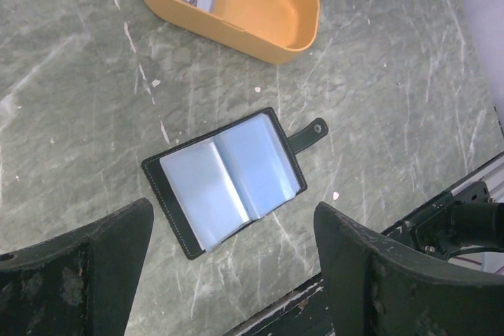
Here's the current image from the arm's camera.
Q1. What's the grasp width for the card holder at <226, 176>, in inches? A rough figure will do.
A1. Approx. 4 inches

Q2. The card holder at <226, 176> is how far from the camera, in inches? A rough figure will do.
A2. Approx. 12 inches

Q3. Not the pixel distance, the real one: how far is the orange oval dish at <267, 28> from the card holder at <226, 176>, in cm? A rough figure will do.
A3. Approx. 18 centimeters

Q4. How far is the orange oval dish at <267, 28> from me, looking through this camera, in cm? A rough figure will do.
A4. Approx. 35 centimeters

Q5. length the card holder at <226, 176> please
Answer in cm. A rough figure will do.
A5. Approx. 19 centimeters

